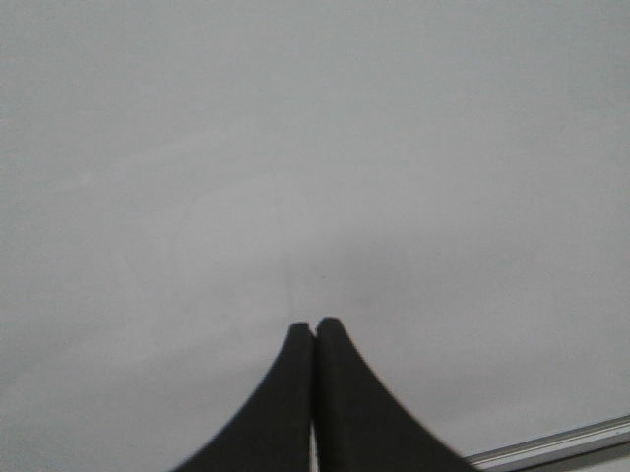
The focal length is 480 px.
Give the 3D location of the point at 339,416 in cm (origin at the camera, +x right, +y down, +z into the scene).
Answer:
(0.3, 3.0, 7.5)

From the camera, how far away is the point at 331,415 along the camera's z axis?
7.9cm

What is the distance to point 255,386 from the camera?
0.917ft

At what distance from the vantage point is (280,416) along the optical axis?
0.075 meters

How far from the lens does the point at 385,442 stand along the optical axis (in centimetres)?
6.8

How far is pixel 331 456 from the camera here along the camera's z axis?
7.1 centimetres

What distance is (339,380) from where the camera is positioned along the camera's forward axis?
0.282 ft

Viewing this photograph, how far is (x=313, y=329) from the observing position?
26.1cm

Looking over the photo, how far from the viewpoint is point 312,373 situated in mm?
90

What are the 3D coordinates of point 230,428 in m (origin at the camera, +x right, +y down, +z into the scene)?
(-0.013, 0.030, 0.072)

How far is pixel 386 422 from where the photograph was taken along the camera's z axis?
2.88 inches
